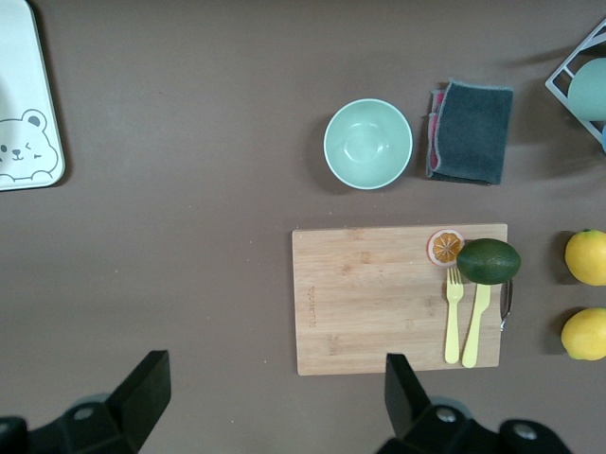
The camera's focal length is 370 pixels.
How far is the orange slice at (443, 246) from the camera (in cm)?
57.0
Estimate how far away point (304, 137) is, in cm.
54.3
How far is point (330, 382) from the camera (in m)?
0.609
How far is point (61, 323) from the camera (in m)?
0.587
